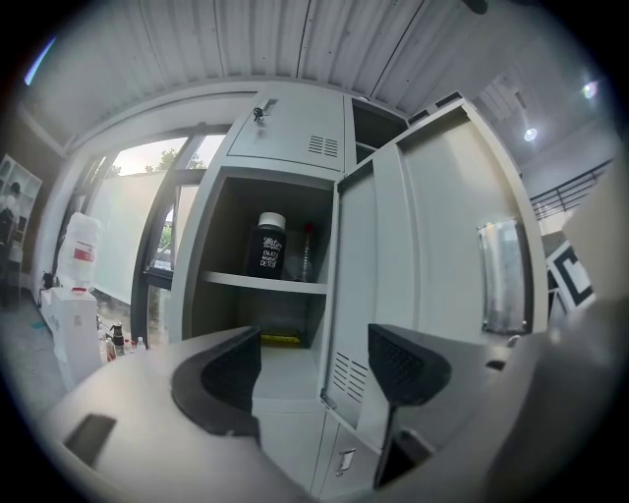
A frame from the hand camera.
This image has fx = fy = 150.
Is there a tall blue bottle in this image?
no
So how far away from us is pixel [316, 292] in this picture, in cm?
Maybe 28.4 cm.
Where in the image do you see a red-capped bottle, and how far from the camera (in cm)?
[308, 251], 54.5 cm
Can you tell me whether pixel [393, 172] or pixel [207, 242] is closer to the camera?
The nearer one is pixel [393, 172].
